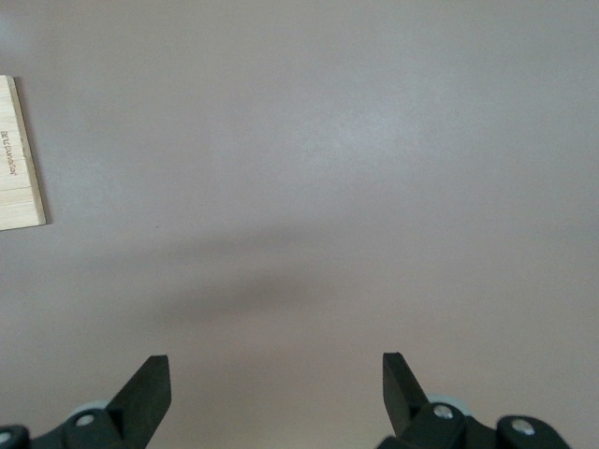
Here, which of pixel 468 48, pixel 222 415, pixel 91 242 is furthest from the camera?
pixel 222 415

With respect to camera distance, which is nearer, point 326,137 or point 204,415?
point 326,137

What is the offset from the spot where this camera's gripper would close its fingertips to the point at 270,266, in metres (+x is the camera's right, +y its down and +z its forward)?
(-0.040, 0.007, 0.440)

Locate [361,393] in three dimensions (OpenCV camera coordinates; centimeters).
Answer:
(10.5, 29.4, 63.3)

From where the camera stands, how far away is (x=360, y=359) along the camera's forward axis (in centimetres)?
62.4

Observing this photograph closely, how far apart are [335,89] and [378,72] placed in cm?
7.1

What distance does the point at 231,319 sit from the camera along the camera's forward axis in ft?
2.031

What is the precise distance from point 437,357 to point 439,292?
0.386 ft

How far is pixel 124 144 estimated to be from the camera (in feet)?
1.905

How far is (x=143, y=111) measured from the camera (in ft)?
1.879

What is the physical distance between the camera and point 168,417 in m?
0.648

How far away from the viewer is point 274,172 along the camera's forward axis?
0.581 meters

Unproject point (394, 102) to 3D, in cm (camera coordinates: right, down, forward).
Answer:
(14.4, -19.2, 56.1)

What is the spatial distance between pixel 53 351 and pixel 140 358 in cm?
15.5

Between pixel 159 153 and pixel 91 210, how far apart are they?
0.152m

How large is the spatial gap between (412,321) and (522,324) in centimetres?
18.7

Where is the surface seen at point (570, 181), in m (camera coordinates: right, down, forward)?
(0.428, -0.072, 0.572)

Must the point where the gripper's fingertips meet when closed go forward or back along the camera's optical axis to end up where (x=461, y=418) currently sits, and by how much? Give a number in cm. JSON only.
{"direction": "back", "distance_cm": 6.3}

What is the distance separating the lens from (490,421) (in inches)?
24.99

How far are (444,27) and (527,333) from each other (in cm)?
51.6

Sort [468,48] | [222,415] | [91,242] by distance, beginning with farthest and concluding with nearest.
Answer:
[222,415]
[91,242]
[468,48]

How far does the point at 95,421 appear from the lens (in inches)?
4.06

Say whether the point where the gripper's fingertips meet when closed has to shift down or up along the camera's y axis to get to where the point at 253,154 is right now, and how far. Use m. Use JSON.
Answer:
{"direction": "up", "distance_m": 0.173}

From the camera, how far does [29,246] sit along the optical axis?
608 millimetres

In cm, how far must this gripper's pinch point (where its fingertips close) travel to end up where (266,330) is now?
47.5

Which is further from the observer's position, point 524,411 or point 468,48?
point 524,411
